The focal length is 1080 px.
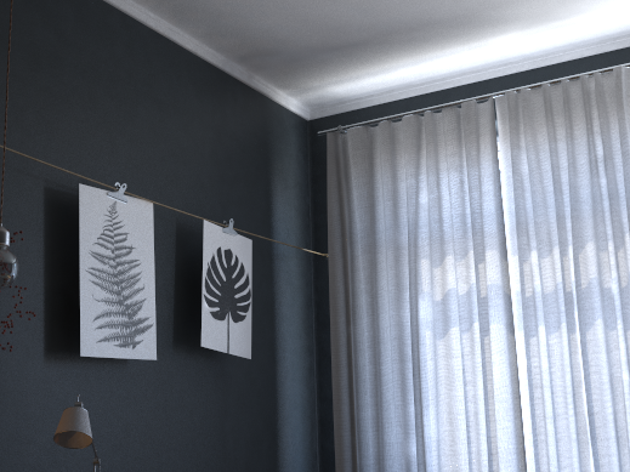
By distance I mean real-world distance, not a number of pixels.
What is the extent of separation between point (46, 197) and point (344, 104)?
2286 millimetres

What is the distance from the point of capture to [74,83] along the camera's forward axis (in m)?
4.26

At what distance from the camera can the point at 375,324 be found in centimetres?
537

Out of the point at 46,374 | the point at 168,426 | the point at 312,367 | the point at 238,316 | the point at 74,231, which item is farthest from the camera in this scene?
the point at 312,367

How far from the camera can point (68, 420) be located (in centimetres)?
317

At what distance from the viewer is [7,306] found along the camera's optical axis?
12.3ft

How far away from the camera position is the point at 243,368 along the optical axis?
506 cm

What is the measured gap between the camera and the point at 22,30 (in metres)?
4.03

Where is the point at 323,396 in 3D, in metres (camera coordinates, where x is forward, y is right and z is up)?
(5.62, 0.04, -0.83)

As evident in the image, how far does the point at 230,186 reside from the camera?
5.19m

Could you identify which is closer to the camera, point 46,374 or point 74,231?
point 46,374

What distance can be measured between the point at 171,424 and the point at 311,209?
176 cm

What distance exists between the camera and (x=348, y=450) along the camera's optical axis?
5293 mm

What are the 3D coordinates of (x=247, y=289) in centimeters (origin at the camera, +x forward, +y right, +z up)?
(498, -32, -25)

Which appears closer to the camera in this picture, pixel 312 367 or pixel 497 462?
pixel 497 462

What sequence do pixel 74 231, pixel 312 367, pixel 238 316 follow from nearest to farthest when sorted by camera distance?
pixel 74 231 → pixel 238 316 → pixel 312 367

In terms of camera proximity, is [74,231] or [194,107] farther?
[194,107]

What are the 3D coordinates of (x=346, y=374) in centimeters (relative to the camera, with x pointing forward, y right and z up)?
(538, 15, -69)

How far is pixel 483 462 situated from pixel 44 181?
2.39m

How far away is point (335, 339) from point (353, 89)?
133cm

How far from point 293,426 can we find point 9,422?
6.46 ft

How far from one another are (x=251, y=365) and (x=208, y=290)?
60cm

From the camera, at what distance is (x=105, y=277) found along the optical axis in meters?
4.11
